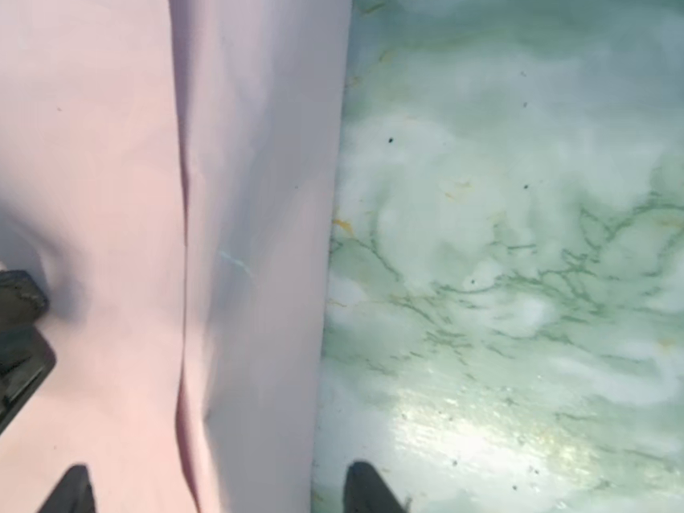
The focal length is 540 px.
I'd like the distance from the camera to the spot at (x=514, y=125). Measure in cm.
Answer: 16.9 centimetres
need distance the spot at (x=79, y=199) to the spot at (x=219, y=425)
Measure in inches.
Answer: 2.5 inches
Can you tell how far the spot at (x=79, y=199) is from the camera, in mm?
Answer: 125 millimetres
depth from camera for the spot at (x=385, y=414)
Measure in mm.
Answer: 205 millimetres
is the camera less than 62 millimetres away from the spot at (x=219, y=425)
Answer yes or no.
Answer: no
